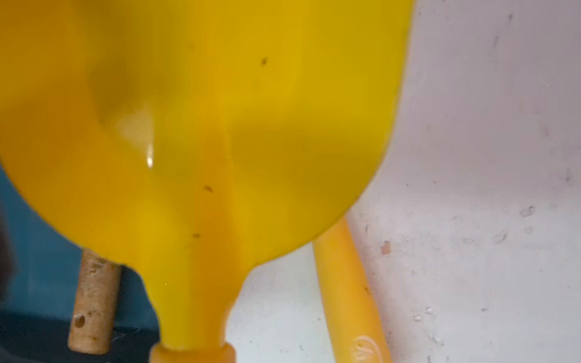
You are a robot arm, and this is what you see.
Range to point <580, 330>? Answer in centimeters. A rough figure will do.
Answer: about 22cm
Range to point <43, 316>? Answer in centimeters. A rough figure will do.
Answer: about 22cm
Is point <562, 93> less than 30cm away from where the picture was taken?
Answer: yes
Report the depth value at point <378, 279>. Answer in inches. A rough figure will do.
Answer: about 9in
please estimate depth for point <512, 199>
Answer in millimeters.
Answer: about 225mm
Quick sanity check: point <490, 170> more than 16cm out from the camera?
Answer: yes
